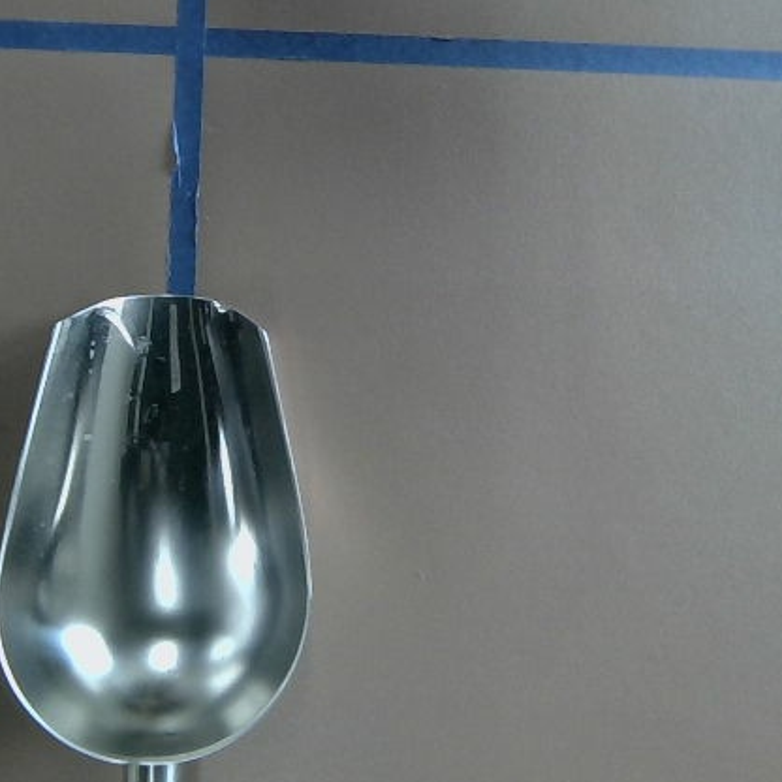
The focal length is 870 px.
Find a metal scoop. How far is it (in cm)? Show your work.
Position in the image: (155, 581)
Edge pixels: (128, 762), (194, 299)
Size in the image = √((194 - 128)² + (762 - 299)²) = 468 px
Actual size ≈ 15.0 cm
Distance from the camera = focal length × actual size / size in the image = 870 × 15.0 / 468 = 27.9 cm
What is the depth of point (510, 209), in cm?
30.9
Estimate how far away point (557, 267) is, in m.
0.310
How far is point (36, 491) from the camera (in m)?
0.280
